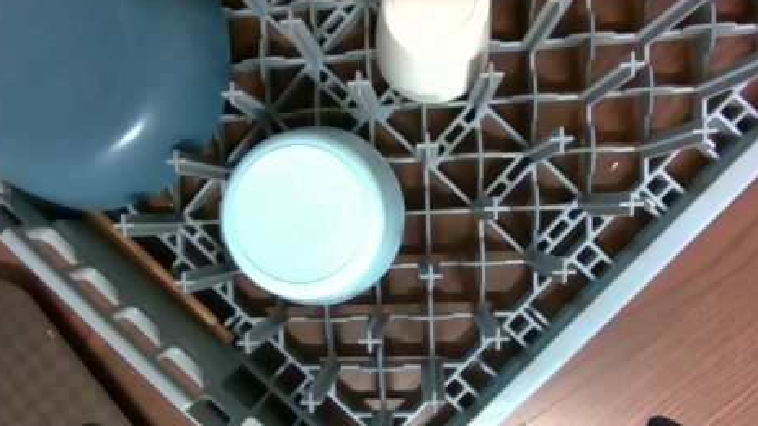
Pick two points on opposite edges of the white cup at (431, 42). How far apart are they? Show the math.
True size ≈ 6.3 cm
Edge pixels: (376, 42), (487, 42)
Size in the image = 487 − 376 = 111 px
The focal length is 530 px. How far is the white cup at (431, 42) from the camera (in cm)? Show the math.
Depth = focal length × true size ÷ size in the image = 530 × 6.3 ÷ 111 = 30.1 cm
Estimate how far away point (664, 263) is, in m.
0.360
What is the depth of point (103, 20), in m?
0.305
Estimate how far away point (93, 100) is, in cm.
31.1
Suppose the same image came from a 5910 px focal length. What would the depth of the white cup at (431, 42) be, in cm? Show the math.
Depth = focal length × true size ÷ size in the image = 5910 × 6.3 ÷ 111 = 335.4 cm
